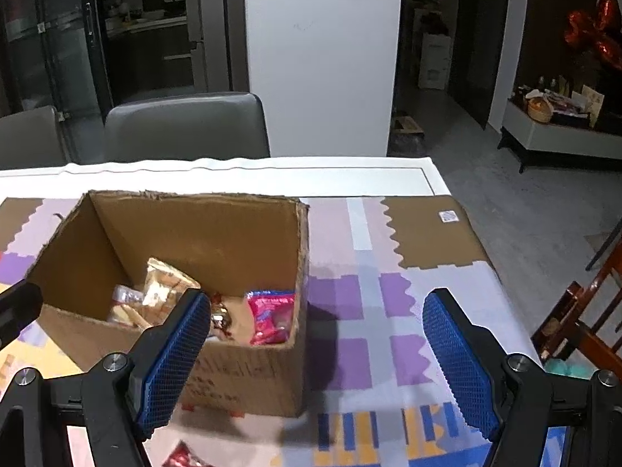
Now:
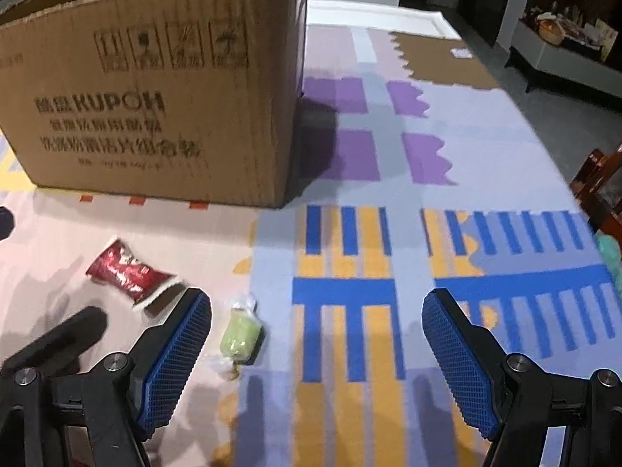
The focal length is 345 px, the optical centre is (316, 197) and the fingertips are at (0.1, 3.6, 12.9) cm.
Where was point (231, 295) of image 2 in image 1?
out of view
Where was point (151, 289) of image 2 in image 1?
out of view
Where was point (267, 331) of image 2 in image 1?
out of view
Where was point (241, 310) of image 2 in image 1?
out of view
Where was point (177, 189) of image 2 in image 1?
[221, 408]
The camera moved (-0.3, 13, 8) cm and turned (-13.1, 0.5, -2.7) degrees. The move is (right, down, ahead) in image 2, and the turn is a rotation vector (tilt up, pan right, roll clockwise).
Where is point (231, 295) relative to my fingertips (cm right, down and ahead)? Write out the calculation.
Same point in image 1: out of view, so can't triangulate
Depth by eye ≈ 19.1 cm
Right of the camera ≈ -5.0 cm
Down from the camera ≈ 5.7 cm
From the fingertips = (right, down, depth) - fingertips = (-5.0, 5.7, 19.1) - (0.1, 3.6, 12.9) = (-5.1, 2.1, 6.2) cm
Between the fingers? no
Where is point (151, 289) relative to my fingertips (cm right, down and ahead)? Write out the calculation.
Same point in image 1: out of view, so can't triangulate
Depth by eye ≈ 17.3 cm
Right of the camera ≈ -9.3 cm
Down from the camera ≈ 5.1 cm
From the fingertips = (right, down, depth) - fingertips = (-9.3, 5.1, 17.3) - (0.1, 3.6, 12.9) = (-9.4, 1.5, 4.4) cm
Between the fingers? no
